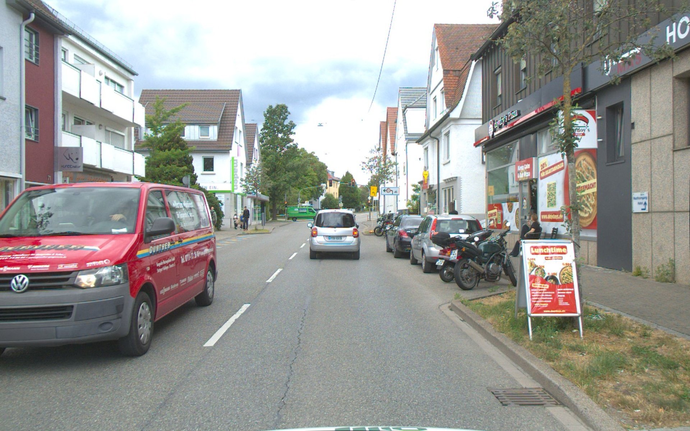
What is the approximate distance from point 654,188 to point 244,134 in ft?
169

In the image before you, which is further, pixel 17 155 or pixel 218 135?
pixel 218 135

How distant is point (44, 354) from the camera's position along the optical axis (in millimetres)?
6380

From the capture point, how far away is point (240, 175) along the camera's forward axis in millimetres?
52308

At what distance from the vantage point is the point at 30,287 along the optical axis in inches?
224

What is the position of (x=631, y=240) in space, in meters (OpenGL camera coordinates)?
(6.22, -0.60, -12.86)

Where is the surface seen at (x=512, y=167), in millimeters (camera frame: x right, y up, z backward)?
(6866, 1809, -24662)

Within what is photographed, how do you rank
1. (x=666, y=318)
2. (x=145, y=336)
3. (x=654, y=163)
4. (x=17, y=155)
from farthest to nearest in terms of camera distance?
(x=17, y=155) > (x=654, y=163) > (x=666, y=318) > (x=145, y=336)

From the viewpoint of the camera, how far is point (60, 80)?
19.9 meters

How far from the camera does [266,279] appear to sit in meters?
13.3

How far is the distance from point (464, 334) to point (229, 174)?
46524mm

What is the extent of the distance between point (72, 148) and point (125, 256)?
66.9 ft

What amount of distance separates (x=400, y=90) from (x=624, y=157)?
140 ft

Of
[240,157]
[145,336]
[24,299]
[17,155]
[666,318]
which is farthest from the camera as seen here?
[240,157]

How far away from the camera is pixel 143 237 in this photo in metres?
6.77

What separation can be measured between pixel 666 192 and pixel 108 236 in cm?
1014

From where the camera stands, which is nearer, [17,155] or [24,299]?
[24,299]

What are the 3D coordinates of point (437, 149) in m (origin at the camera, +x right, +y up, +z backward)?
(5.56, 3.84, -37.21)

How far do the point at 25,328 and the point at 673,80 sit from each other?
1141 centimetres

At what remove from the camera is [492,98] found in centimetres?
2353

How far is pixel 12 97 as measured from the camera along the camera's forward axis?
1712 centimetres

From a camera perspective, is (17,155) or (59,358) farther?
(17,155)

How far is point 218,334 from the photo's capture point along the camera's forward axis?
24.0ft
